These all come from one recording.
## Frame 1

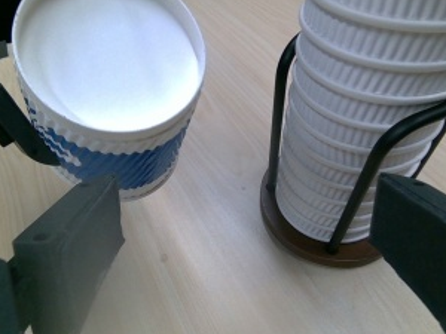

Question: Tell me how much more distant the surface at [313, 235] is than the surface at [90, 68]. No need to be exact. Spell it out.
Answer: one hundred eighteen millimetres

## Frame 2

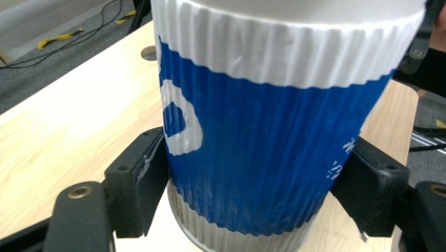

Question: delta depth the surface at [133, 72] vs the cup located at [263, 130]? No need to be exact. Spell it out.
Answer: three hundred ninety-seven millimetres

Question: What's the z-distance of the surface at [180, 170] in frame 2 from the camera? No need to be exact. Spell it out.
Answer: seventy-two millimetres

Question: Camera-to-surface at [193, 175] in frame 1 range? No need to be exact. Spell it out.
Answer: two hundred eighty-one millimetres

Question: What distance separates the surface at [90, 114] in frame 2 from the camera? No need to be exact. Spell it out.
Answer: three hundred eighty-six millimetres

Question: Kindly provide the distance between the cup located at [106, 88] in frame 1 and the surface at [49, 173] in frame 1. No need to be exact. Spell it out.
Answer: two hundred twenty-eight millimetres

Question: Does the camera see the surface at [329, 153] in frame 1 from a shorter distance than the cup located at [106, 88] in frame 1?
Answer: no

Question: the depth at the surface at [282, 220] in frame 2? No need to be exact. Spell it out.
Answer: seventy-one millimetres

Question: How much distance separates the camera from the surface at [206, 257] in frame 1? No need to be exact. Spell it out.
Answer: two hundred thirty-three millimetres

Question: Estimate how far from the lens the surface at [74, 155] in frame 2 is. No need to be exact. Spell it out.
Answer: three hundred forty-three millimetres

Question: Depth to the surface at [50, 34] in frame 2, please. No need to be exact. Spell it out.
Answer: one thousand four hundred eighty-seven millimetres

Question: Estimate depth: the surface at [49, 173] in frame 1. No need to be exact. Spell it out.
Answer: two hundred ninety-three millimetres

